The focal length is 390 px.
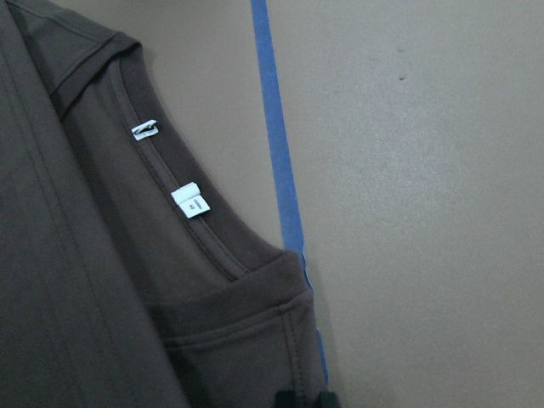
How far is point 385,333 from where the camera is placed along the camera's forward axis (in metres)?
0.167

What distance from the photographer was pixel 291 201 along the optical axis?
0.197 m

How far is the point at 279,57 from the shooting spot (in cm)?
23.8

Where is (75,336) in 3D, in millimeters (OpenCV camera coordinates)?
(-87, 59, 173)

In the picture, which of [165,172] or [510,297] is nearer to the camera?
[510,297]

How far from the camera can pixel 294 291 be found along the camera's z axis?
0.173 m

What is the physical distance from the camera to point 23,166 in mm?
214

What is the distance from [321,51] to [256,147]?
7.6 centimetres

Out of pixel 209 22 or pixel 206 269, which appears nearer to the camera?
pixel 206 269

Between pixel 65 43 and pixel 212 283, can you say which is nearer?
pixel 212 283

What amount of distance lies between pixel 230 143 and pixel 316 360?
0.119m

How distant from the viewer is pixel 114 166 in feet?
0.703

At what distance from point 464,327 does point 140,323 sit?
0.451 ft

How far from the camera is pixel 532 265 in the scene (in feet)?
0.566

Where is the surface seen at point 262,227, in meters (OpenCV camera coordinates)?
(-0.005, 0.012, 0.193)

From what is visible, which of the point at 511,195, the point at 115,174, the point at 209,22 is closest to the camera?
the point at 511,195

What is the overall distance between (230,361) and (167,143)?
0.391 feet

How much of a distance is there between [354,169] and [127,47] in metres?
0.162

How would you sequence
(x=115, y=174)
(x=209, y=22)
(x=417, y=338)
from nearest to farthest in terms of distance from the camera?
(x=417, y=338)
(x=115, y=174)
(x=209, y=22)

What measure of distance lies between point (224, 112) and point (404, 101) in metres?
0.100

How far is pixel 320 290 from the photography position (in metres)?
0.177

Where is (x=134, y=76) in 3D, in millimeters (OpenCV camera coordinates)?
(-84, -77, 240)

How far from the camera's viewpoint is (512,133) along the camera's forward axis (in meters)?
0.201
